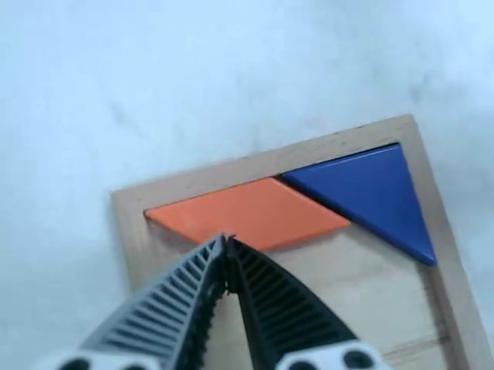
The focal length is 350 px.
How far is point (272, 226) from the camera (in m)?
0.127
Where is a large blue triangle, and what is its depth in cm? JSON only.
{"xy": [367, 186], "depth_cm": 13.2}
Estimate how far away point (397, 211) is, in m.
0.133
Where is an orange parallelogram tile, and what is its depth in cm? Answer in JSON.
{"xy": [268, 215], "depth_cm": 12.7}
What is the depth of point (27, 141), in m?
0.133
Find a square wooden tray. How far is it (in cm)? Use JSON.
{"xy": [414, 310], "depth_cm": 13.6}
